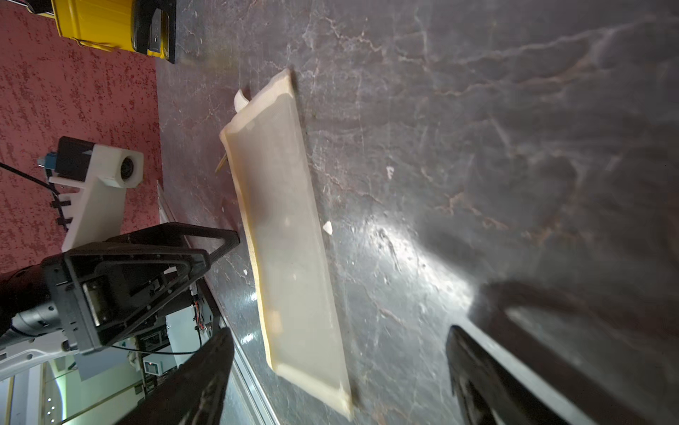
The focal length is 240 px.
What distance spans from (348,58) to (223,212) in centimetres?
23.3

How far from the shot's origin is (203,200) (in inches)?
13.50

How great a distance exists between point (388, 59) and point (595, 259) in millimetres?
105

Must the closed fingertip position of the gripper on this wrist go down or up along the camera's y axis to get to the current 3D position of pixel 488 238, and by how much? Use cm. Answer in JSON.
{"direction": "up", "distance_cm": 4.0}

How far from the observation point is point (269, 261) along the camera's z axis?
22.5 centimetres

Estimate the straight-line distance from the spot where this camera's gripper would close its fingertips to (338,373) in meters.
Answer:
0.10

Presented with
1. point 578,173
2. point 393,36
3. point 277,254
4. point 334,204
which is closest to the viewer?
point 578,173

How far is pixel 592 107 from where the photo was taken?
0.07m

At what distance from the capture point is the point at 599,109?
0.07 m

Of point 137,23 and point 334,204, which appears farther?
point 137,23

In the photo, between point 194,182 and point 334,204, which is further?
point 194,182

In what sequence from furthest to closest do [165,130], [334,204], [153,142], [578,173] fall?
[153,142], [165,130], [334,204], [578,173]

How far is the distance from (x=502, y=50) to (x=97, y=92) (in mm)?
652

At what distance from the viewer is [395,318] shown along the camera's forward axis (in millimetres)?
130

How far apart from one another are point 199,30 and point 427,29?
0.29m

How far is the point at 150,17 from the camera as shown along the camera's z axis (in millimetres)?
309

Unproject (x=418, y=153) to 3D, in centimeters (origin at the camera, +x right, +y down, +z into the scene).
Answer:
(3.8, -2.3, 10.8)

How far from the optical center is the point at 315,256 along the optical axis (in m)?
0.17

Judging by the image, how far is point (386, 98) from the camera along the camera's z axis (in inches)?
4.57

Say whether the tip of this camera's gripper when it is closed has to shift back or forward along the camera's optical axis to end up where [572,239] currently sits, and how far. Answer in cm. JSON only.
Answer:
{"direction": "back", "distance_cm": 1.9}

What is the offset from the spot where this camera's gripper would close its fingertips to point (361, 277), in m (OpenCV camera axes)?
(0.016, -0.012, 0.048)

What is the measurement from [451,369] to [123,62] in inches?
26.18

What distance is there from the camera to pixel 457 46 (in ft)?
0.30

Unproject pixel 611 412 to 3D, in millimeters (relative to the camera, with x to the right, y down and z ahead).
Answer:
(88, 60, 75)

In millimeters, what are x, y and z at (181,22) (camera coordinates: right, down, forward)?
(-201, -225, 310)

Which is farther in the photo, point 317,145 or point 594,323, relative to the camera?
point 317,145

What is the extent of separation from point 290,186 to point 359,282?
0.280 feet
